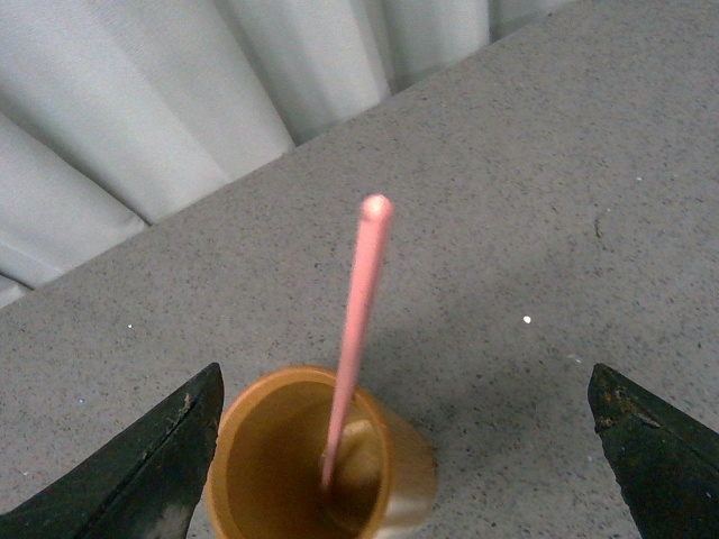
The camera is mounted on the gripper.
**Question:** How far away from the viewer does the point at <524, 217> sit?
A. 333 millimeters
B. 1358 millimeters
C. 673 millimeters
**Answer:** A.

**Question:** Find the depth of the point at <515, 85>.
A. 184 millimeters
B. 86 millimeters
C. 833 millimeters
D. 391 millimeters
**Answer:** D.

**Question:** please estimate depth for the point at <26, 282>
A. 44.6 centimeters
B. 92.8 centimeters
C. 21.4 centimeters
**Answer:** A.

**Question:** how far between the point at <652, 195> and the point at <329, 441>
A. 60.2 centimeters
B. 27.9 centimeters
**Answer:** B.

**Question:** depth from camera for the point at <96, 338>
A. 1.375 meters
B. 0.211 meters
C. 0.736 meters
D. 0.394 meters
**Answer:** D.

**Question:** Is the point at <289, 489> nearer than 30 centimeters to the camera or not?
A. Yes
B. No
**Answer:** A.

